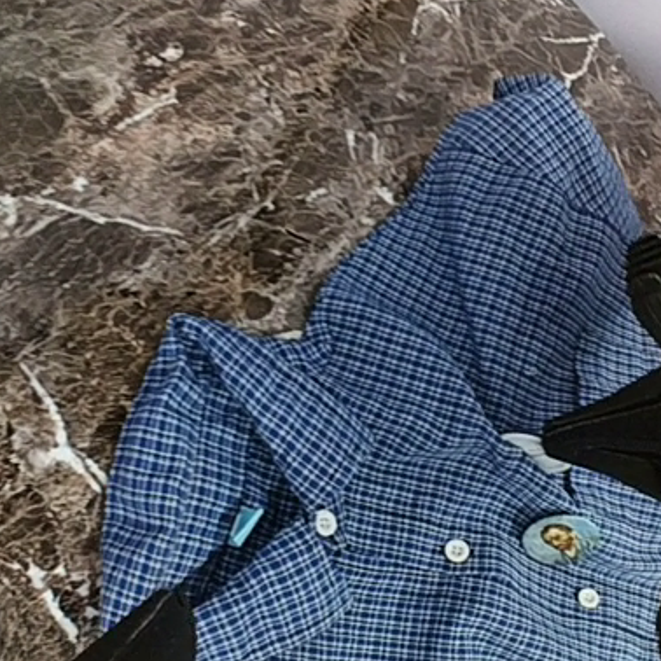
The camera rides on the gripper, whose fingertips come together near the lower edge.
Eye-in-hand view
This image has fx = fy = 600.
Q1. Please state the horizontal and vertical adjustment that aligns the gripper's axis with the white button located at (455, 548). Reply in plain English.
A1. Aligning the claw with the white button located at (455, 548) in gripper coordinates takes 2.5 cm to the right and 14.1 cm down.

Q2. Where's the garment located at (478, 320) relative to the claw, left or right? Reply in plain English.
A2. right

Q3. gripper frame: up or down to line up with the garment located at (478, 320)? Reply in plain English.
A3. In the gripper frame, pointing straight at the garment located at (478, 320) requires the gripper to move down.

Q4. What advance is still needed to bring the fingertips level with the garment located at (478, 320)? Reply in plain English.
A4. 22.8 cm ahead.

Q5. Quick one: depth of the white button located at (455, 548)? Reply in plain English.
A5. Close to 29.1 cm.

